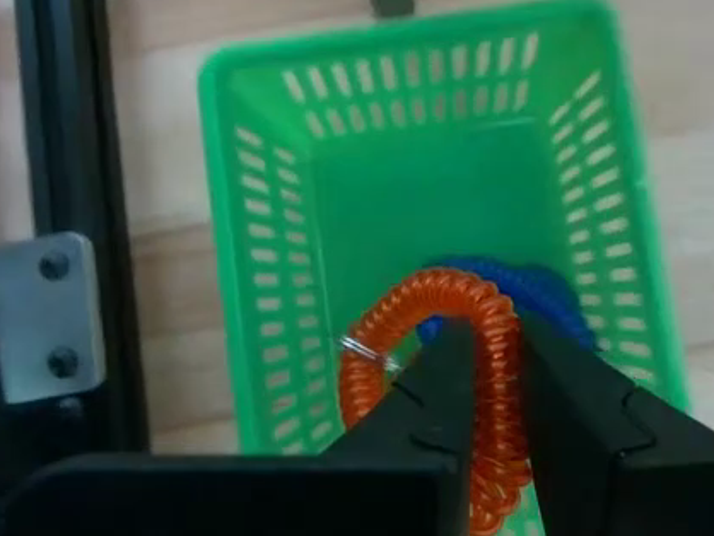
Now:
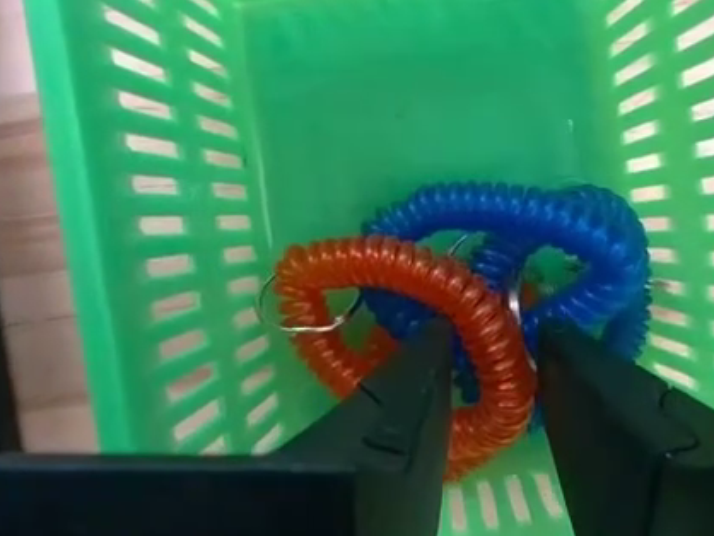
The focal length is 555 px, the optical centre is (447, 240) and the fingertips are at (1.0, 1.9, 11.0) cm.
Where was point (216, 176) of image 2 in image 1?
[295, 269]
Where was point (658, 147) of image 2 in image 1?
[588, 247]
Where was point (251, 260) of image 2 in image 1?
[315, 325]
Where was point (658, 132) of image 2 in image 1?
[588, 237]
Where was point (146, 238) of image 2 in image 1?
[260, 311]
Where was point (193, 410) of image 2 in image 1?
[284, 421]
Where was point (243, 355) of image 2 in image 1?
[310, 389]
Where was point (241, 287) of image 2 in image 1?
[309, 343]
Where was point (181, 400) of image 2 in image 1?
[278, 414]
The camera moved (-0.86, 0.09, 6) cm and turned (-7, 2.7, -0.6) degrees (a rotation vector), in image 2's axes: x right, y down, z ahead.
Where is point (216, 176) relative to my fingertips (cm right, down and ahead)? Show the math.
In image 1: (295, 269)
Lens distortion: small
Without the rotation = (295, 269) rotated by (7, -2.7, 0.6) degrees = (266, 199)
Shift in x = 266 - 216 = 50 px
Pixels from centre = 266 - 447 = -181 px
Depth = (focal length * move right - pixels from centre * move ahead) / shift = (555 * (-0.86) - (-181) * 6) / 50 = (-477.3 - (-1086)) / 50 = 608.7 / 50 = 12.2 cm
Right of the camera = (x - centre x) * depth / focal length = (216 - 447) * 12.2 / 555 = -5.1 cm
Down from the camera = (y - centre y) * depth / focal length = (176 - 240) * 12.2 / 555 = -1.4 cm
From the fingertips = (right, down, depth) - fingertips = (-5.1, -1.4, 12.2) - (1.0, 1.9, 11.0) = (-6.1, -3.3, 1.2) cm
If I closed now, would that point be between the fingertips? no
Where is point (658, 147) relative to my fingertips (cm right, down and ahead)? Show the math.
In image 1: (588, 247)
Lens distortion: small
Without the rotation = (588, 247) rotated by (7, -2.7, 0.6) degrees = (561, 181)
Shift in x = 561 - 658 = -97 px
Pixels from centre = 561 - 447 = 114 px
Depth = (focal length * move right - pixels from centre * move ahead) / shift = (555 * (-0.86) - 114 * 6) / (-97) = (-477.3 - 684) / (-97) = -1161.3 / (-97) = 12.0 cm
Right of the camera = (x - centre x) * depth / focal length = (658 - 447) * 12.0 / 555 = 4.6 cm
Down from the camera = (y - centre y) * depth / focal length = (147 - 240) * 12.0 / 555 = -2.0 cm
From the fingertips = (right, down, depth) - fingertips = (4.6, -2.0, 12.0) - (1.0, 1.9, 11.0) = (3.6, -3.9, 1.0) cm
If I closed now, would that point be between the fingertips? no
